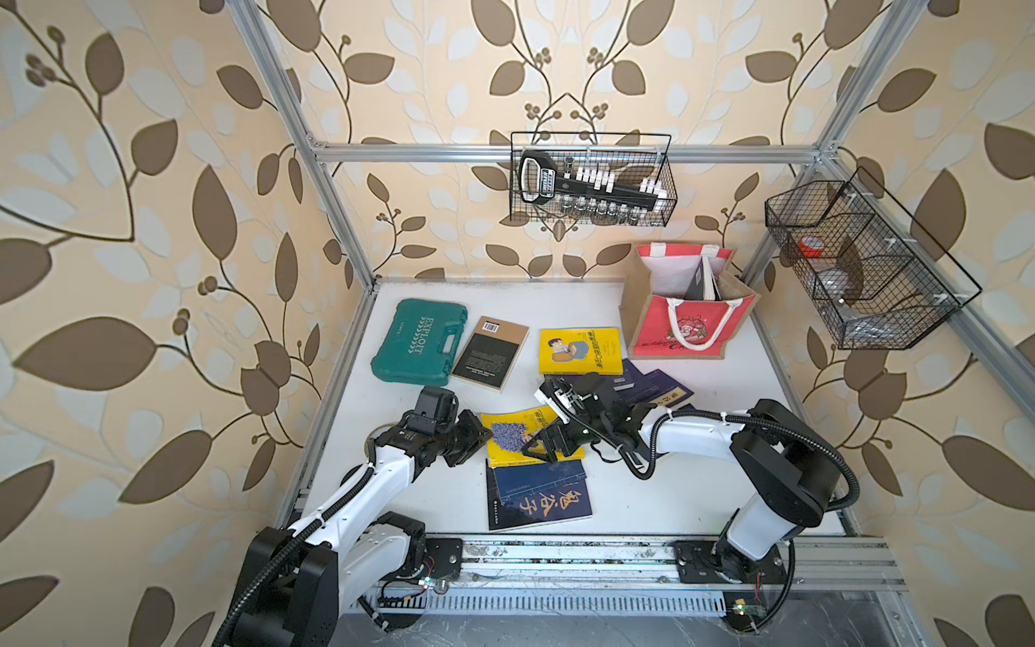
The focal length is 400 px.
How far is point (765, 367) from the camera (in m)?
1.029
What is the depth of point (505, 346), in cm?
104.9
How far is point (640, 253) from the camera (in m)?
0.969
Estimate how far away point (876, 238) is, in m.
0.752
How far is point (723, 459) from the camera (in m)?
0.525
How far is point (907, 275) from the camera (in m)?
0.690
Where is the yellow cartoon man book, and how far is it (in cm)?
(562, 351), 102.4 cm
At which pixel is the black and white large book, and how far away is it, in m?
(705, 286), 0.922 m
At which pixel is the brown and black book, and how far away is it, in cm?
(488, 360), 102.3 cm
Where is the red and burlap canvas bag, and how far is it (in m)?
(684, 301), 0.867 m
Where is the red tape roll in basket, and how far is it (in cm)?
(811, 247), 81.4 cm
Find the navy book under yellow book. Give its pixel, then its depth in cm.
(630, 383), 95.1 cm
